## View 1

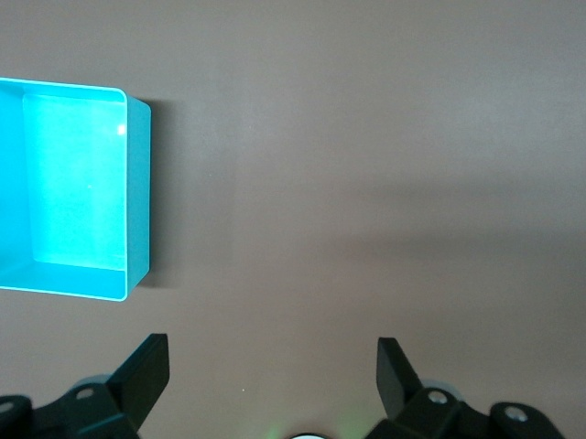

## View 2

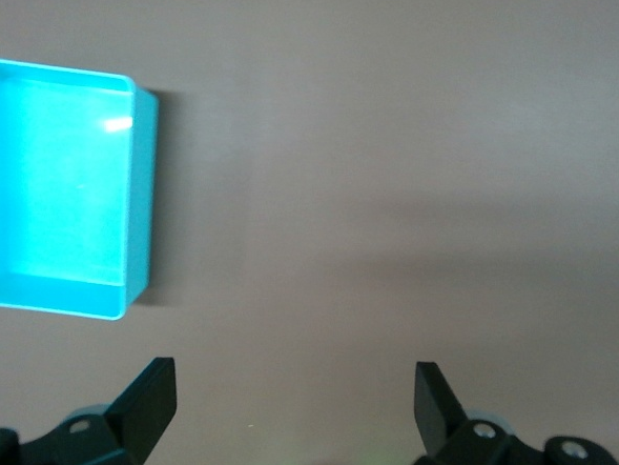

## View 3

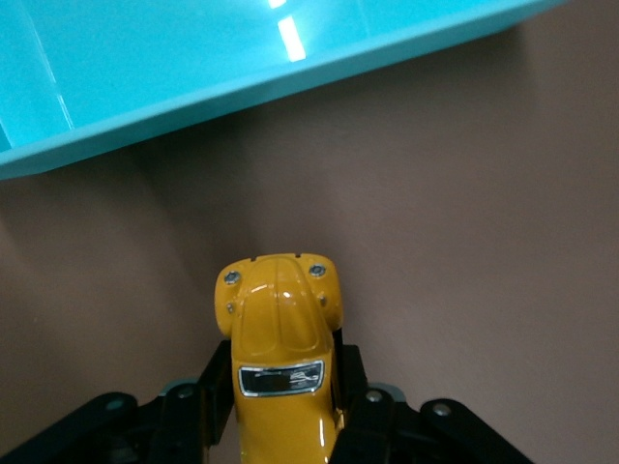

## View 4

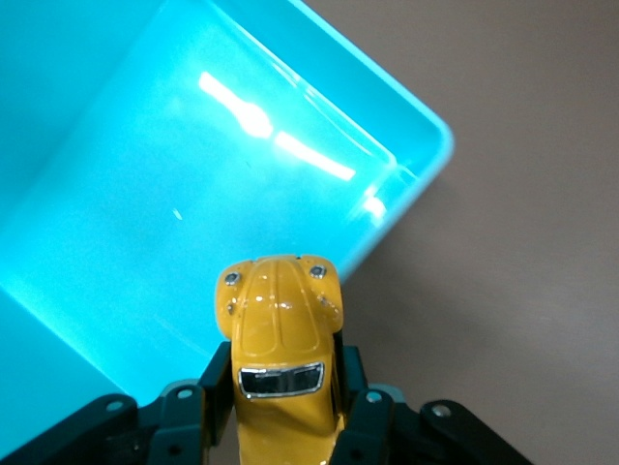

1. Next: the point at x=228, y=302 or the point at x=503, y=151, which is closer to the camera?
the point at x=228, y=302
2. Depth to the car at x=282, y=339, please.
13.1 cm
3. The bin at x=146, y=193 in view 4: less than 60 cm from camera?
yes
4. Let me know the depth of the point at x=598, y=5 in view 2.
56.3 cm
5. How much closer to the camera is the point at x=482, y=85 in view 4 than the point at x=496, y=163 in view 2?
32.3 cm
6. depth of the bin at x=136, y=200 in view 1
56.9 cm
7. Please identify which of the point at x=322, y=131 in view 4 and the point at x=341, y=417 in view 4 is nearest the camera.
the point at x=341, y=417 in view 4
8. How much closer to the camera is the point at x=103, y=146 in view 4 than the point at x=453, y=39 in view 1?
24.7 cm
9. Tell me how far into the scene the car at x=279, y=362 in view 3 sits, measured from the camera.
13.1 cm
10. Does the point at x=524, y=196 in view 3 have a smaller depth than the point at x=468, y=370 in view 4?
yes
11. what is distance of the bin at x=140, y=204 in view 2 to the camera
58.3 cm
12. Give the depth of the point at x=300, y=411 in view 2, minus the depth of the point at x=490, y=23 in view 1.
14.6 cm
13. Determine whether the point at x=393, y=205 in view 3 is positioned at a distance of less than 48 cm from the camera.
yes
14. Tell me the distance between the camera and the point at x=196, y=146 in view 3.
22.6 cm
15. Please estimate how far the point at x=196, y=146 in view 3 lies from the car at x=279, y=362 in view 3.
14.8 cm
